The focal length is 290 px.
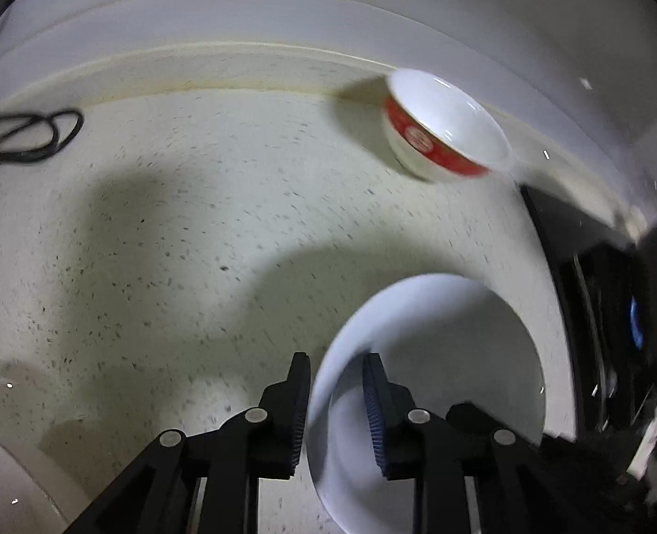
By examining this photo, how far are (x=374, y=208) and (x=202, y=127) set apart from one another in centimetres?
13.5

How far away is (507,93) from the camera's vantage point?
0.210 metres

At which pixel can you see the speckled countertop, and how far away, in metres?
(175, 245), 0.138 metres

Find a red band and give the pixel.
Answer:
(437,150)

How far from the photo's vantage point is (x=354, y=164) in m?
0.192

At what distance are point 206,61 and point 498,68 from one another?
253 mm

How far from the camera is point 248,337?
0.132 metres

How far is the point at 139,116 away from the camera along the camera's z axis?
0.163 meters

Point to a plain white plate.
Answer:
[454,338]

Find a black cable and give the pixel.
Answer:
[26,138]

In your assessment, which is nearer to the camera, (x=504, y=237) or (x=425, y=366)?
(x=425, y=366)

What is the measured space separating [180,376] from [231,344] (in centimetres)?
3.1

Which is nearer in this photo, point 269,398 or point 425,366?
point 269,398

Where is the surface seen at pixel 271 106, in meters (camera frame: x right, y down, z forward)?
(-0.045, -0.125, 0.195)

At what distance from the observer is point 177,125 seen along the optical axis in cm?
16.7

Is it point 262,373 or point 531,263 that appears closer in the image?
point 262,373

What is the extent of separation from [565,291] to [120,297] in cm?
34.8

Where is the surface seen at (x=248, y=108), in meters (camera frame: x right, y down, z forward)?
(-0.061, -0.122, 0.189)

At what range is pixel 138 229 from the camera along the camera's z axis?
136mm

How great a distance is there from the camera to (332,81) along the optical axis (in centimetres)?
20.2

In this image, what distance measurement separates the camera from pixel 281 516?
10.0 centimetres
